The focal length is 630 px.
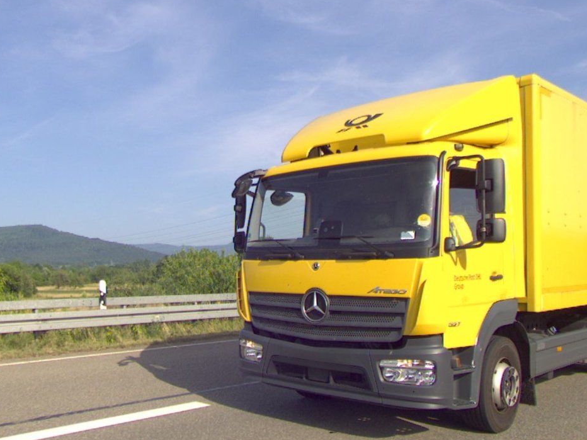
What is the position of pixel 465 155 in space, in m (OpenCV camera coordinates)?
(1.46, -0.52, 5.93)

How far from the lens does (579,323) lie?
9036 mm

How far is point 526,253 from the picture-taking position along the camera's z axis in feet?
21.7

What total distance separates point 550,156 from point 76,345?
7.86m

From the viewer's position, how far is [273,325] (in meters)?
6.74

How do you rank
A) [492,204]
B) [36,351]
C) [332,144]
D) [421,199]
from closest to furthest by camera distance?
[492,204] < [332,144] < [421,199] < [36,351]

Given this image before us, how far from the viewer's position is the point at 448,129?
6.13 m

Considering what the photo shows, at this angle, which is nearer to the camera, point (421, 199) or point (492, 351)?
point (492, 351)

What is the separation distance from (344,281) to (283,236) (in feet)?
3.99

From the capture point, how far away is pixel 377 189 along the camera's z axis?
25.3 ft

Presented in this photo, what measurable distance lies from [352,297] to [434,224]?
36.1 inches

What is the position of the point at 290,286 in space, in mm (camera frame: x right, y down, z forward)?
(-39, 662, 6519)

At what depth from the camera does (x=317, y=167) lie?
21.9 feet

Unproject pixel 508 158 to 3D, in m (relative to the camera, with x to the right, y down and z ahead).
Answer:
(1.72, -0.47, 5.66)

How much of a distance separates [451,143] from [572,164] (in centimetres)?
208

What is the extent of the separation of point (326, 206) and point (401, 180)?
0.92 m

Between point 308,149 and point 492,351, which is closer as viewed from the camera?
point 492,351

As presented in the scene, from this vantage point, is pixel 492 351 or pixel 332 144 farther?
pixel 332 144

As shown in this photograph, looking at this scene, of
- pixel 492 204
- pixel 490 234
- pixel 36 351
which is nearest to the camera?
pixel 492 204

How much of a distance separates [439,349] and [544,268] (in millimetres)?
1832

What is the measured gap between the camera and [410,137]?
624 cm

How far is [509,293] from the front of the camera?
6322 millimetres

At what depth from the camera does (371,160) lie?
20.6ft
